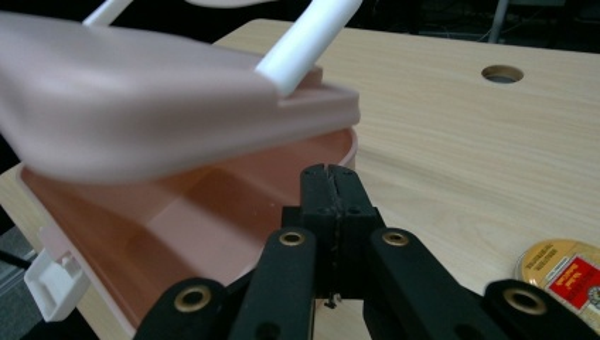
more distant: the point at column 401, row 261 or the point at column 447, row 140	the point at column 447, row 140
depth of the point at column 415, row 72	45.3 cm
the point at column 287, row 190 depth estimate	31.6 cm
camera depth of the point at column 252, row 258	28.3 cm
